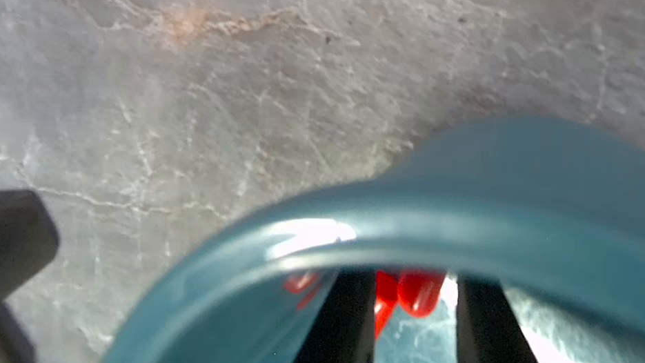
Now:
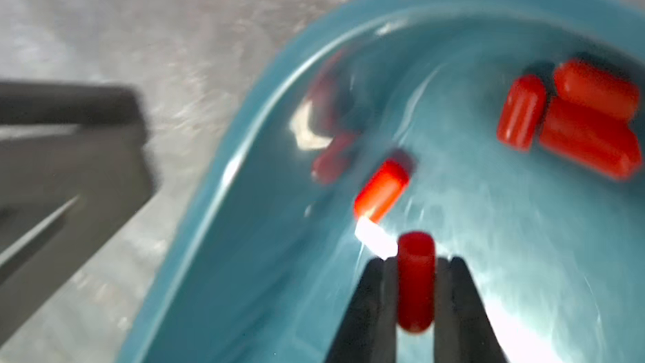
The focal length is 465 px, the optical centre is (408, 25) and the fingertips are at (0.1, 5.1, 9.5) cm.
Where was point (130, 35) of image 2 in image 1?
[68, 94]
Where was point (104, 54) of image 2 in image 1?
[40, 113]
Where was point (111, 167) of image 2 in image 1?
out of view
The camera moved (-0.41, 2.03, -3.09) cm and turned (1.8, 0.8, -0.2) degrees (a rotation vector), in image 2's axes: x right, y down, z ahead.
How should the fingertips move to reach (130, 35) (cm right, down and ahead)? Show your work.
In image 1: (68, 94)
Lens distortion: small
Corrected for the turn = (68, 94) rotated by (-1.8, -0.8, 0.2) degrees = (56, 109)
Disparity in x = 56 - 130 = -74 px
Pixels from centre = 56 - 408 = -352 px
Depth = (focal length × move right - pixels from centre × move ahead) / disparity = (465 × (-0.41) - (-352) × (-3.09)) / (-74) = (-190.65 - 1087.68) / (-74) = -1278.33 / (-74) = 17.3 cm
Right of the camera = (x - centre x) × depth / focal length = (130 - 408) × 17.3 / 465 = -10.3 cm
Down from the camera = (y - centre y) × depth / focal length = (35 - 25) × 17.3 / 465 = 0.4 cm
From the fingertips = (right, down, depth) - fingertips = (-10.3, 0.4, 17.3) - (0.1, 5.1, 9.5) = (-10.4, -4.7, 7.8) cm
If I closed now, would that point be between the fingertips? no
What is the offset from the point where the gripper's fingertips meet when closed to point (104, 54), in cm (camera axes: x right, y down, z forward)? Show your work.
In image 1: (40, 113)
Lens distortion: small
Corrected for the turn = (40, 113) rotated by (-1.8, -0.8, 0.2) degrees = (27, 128)
Disparity in x = 27 - 104 = -77 px
Pixels from centre = 27 - 408 = -381 px
Depth = (focal length × move right - pixels from centre × move ahead) / disparity = (465 × (-0.41) - (-381) × (-3.09)) / (-77) = (-190.65 - 1177.29) / (-77) = -1367.94 / (-77) = 17.8 cm
Right of the camera = (x - centre x) × depth / focal length = (104 - 408) × 17.8 / 465 = -11.6 cm
Down from the camera = (y - centre y) × depth / focal length = (54 - 25) × 17.8 / 465 = 1.1 cm
From the fingertips = (right, down, depth) - fingertips = (-11.6, 1.1, 17.8) - (0.1, 5.1, 9.5) = (-11.7, -4.0, 8.3) cm
If I closed now, would that point be between the fingertips? no
